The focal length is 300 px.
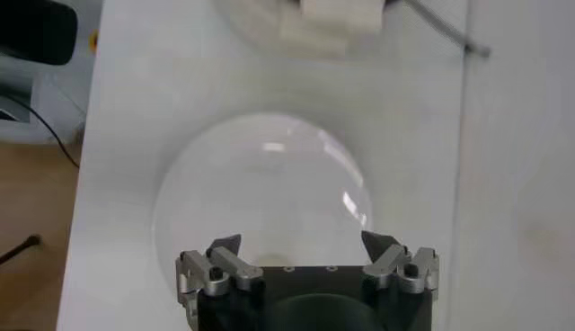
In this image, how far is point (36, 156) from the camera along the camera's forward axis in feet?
3.19

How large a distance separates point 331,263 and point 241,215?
0.16 m

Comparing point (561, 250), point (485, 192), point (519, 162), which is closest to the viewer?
point (561, 250)

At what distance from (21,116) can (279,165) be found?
2.598 feet

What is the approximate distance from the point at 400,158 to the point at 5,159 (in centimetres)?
119.9

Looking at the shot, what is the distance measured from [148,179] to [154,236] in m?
0.08

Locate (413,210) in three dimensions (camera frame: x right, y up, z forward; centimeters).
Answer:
(20.7, -6.5, 49.5)

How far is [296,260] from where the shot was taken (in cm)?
44.2

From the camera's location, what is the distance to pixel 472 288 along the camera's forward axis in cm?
47.6

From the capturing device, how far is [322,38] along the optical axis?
322 millimetres

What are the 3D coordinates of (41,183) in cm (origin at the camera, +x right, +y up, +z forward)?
(-82.5, -3.9, 97.4)

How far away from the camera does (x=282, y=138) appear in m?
0.43

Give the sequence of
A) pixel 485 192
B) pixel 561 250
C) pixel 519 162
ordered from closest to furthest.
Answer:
pixel 561 250 < pixel 519 162 < pixel 485 192

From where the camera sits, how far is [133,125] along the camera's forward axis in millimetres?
397

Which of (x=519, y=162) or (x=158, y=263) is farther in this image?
(x=519, y=162)

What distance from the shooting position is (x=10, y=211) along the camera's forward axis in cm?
95.3

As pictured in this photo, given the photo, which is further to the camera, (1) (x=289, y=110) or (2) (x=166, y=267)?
(1) (x=289, y=110)

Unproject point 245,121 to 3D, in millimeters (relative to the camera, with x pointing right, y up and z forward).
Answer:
(-61, 68, 410)

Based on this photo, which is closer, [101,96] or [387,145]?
[101,96]

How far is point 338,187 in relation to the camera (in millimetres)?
455

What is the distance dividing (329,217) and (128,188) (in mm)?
286

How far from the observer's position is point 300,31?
0.32 m

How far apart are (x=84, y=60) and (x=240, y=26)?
0.63 metres
